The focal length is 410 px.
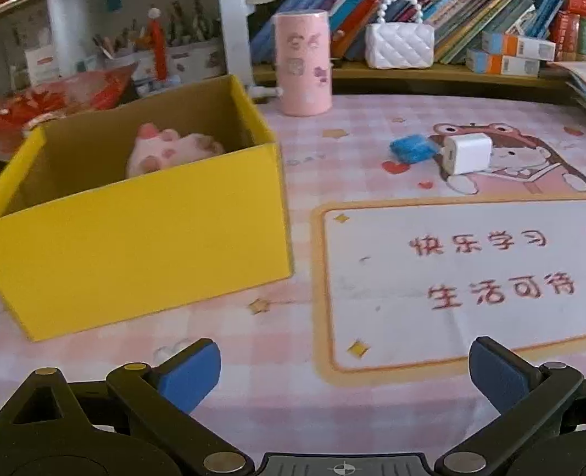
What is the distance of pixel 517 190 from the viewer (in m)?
0.41

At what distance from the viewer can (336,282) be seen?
0.33 metres

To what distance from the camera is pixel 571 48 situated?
702 mm

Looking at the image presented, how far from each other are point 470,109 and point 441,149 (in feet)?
0.63

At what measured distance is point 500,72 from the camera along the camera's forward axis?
2.215 ft

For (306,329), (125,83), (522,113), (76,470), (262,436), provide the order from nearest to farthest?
(76,470)
(262,436)
(306,329)
(522,113)
(125,83)

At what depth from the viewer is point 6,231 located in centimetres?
23.4

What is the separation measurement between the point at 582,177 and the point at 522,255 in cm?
21.8

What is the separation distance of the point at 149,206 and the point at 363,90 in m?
0.58

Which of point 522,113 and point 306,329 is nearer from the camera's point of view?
point 306,329

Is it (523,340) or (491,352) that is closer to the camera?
(491,352)

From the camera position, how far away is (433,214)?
0.39 metres

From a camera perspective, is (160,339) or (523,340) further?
(160,339)

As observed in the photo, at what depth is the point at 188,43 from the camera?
83.1 cm

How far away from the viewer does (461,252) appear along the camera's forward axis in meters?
0.34

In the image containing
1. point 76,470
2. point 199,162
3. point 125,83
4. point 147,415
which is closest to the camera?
point 76,470

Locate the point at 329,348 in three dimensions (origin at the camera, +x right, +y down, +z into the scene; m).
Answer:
(0.024, 0.076, 0.276)

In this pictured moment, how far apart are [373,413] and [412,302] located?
0.325 feet

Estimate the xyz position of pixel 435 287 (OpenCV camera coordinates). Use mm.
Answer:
(113, 40, 311)

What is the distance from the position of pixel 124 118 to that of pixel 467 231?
0.38 m

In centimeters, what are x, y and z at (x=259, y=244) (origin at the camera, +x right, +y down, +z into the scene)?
(-2.5, 0.4, 30.3)

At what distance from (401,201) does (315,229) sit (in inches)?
3.91

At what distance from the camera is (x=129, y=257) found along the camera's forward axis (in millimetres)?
273
